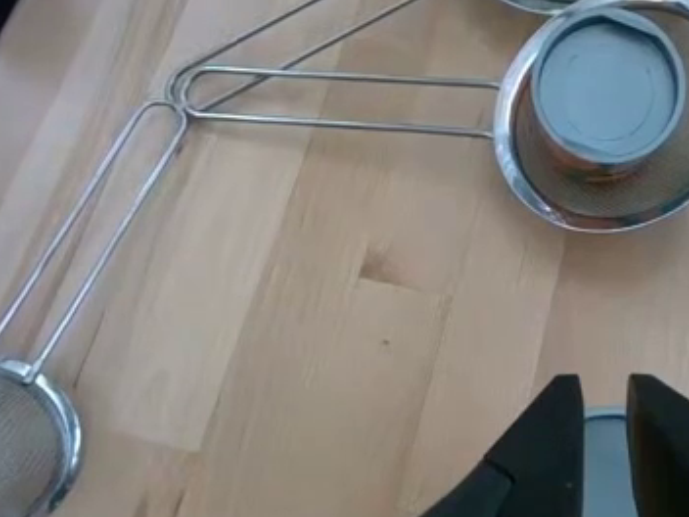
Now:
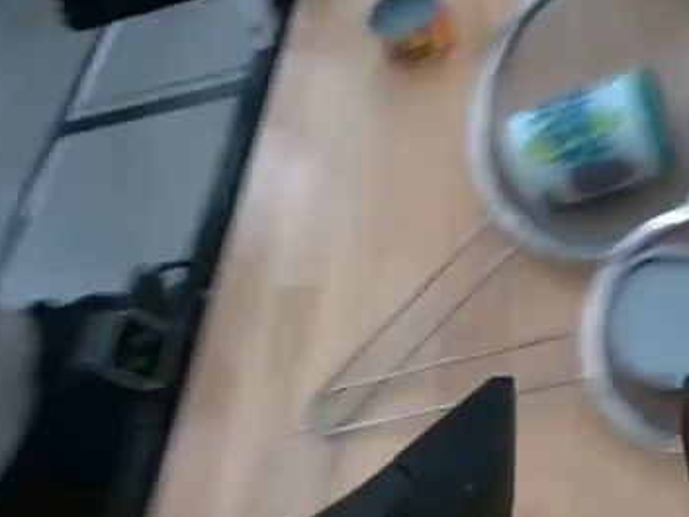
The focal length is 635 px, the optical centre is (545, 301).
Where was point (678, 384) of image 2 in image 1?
[587, 156]
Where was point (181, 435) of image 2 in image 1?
out of view
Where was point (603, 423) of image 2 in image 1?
[495, 188]
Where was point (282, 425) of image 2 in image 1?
[134, 90]
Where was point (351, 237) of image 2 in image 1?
out of view
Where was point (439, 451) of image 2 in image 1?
on the gripper
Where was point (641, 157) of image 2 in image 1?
out of view
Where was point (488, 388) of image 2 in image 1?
on the gripper
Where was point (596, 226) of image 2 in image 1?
out of view
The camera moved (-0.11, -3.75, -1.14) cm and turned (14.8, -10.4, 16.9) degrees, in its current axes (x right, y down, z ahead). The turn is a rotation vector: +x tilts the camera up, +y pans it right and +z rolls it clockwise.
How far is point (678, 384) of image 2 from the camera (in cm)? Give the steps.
Same point in image 1: (587, 156)
Lens distortion: small
Corrected for the turn = (587, 156) rotated by (-14.8, 10.4, -16.9) degrees = (681, 296)
Disparity in y = 296 - 384 = -88 px
Pixels from centre = 296 - 301 = -5 px
Depth = (focal length * move down - pixels from centre * move ahead) / disparity = (635 * (-3.75) - (-5) * (-1.14)) / (-88) = (-2381.25 - 5.7) / (-88) = -2386.95 / (-88) = 27.1 cm
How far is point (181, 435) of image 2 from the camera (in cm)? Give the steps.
Same point in image 1: out of view, so can't triangulate
Depth: about 40.5 cm
